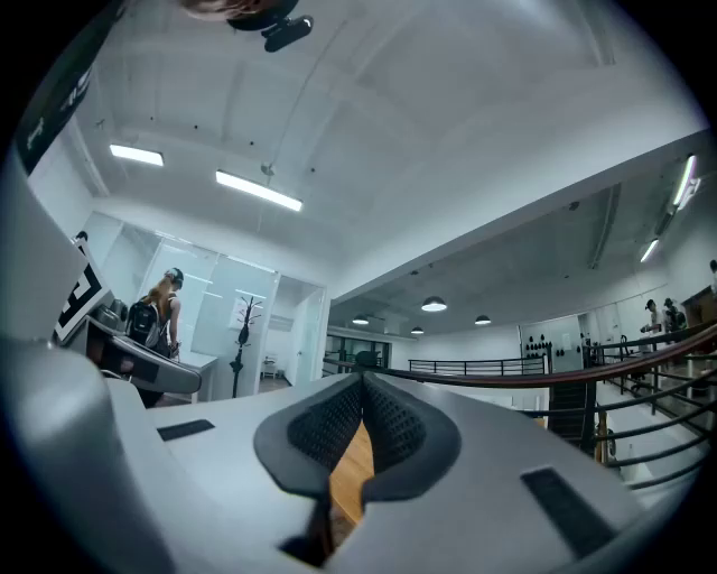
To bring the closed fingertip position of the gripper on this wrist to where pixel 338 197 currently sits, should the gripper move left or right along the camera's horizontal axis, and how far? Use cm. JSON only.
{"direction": "left", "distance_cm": 46.6}

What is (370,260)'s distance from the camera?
287.7cm

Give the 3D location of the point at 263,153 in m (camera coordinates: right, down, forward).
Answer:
(-1.681, -2.332, 2.199)

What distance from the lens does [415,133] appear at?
1.96 meters

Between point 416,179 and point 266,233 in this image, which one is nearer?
point 416,179

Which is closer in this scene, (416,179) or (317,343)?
(416,179)

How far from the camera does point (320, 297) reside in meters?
3.73

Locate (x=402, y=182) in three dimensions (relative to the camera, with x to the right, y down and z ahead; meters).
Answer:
(0.719, -1.924, 2.711)

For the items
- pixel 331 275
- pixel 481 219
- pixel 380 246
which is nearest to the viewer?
pixel 481 219

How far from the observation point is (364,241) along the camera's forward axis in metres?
3.27

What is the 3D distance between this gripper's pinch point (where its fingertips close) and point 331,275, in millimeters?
3882

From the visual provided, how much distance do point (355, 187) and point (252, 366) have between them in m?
3.73

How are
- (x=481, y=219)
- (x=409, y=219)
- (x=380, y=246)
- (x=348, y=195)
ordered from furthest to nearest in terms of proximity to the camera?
(x=348, y=195)
(x=380, y=246)
(x=409, y=219)
(x=481, y=219)

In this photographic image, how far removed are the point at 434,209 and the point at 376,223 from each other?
1325 millimetres

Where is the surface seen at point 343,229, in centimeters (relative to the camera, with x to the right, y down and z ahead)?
(-45.5, -144.1, 391.1)

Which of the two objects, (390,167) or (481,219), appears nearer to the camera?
(481,219)

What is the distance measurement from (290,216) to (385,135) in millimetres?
2652

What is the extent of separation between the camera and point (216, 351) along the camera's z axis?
7.394ft

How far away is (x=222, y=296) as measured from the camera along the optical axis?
2.54m

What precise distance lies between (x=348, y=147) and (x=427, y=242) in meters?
2.03

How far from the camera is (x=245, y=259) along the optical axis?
115.78 inches

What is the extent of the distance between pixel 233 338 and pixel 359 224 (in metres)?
3.40

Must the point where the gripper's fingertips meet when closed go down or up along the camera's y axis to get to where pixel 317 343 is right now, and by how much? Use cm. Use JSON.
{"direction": "down", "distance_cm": 102.9}

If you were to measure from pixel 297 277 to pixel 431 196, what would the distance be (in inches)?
113.10

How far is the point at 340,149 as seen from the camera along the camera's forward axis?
230.6 cm

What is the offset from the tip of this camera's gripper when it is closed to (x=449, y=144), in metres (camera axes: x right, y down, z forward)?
(1.294, -2.204, 1.787)

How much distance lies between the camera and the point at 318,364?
3.17m
